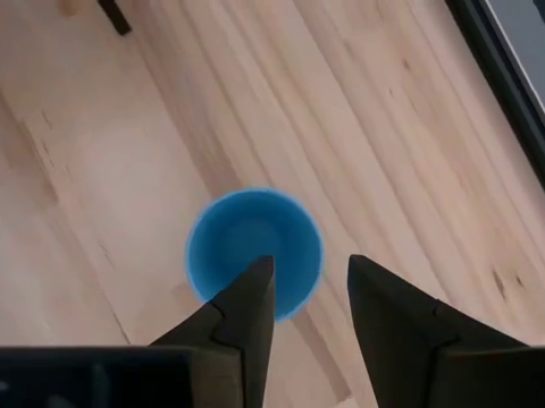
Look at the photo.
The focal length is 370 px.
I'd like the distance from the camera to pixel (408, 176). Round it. about 13 in
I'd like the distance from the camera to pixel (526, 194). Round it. about 13 in
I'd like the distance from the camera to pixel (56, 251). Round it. about 12 in
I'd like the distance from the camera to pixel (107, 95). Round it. about 12 in
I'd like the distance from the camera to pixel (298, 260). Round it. about 10 in
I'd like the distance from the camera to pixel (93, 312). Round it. about 12 in
